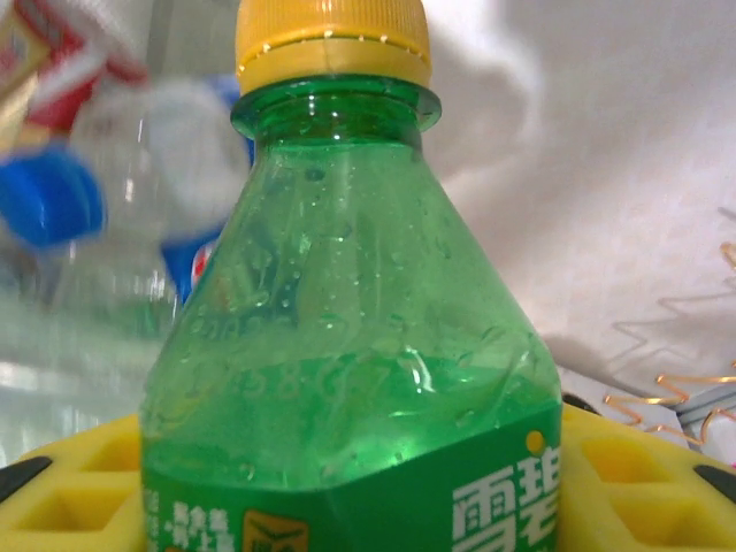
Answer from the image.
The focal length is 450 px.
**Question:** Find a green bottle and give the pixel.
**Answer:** 345,345

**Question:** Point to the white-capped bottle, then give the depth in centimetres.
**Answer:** No white-capped bottle visible.

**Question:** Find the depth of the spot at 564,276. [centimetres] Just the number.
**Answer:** 55.3

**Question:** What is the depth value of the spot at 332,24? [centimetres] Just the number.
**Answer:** 7.9

